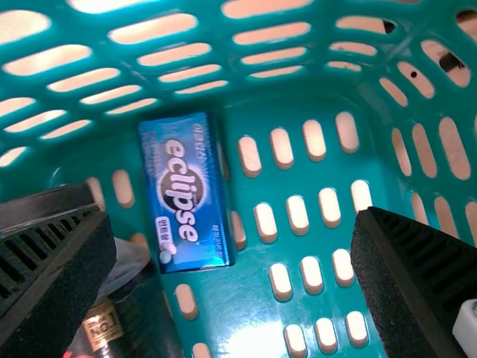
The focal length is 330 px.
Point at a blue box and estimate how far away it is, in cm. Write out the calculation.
Location: (183, 179)
Opposite edges: (175, 118), (195, 269)
Size in the image = sqrt((195 - 175)**2 + (269 - 118)**2) = 152 px
Actual size ~ 7.5 cm
Depth = focal length * actual size / size in the image = 330 * 7.5 / 152 = 16.3 cm
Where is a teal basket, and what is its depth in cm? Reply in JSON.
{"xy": [332, 68], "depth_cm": 14.8}
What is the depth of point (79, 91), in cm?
12.4
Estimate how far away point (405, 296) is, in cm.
7.6
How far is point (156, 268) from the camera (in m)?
0.176
